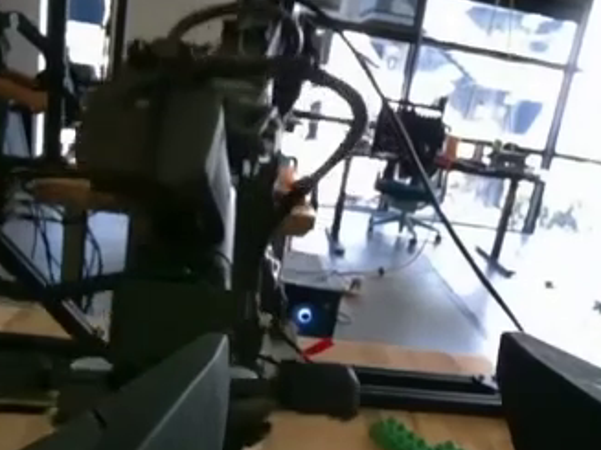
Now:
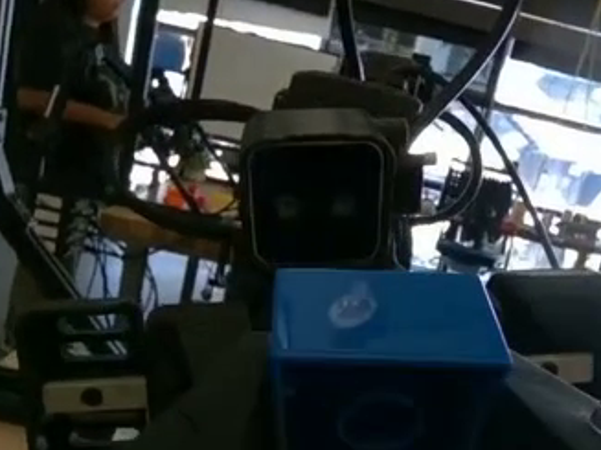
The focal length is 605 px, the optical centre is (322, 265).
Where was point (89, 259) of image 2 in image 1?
[28, 227]
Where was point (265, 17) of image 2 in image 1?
out of view
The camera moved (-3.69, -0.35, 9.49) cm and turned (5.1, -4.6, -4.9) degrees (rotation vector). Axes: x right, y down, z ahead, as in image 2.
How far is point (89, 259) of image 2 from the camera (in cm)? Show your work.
Same point in image 1: (28, 227)
Lens distortion: small
Without the rotation = (28, 227) rotated by (-5.1, 4.6, 4.9) degrees = (89, 259)
Disparity in x = 89 - 89 = 0 px, too small to triangulate
Depth by eye ~ 166.5 cm
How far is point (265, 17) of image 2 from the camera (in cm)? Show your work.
Same point in image 1: out of view, so can't triangulate
Depth by eye ~ 433.4 cm
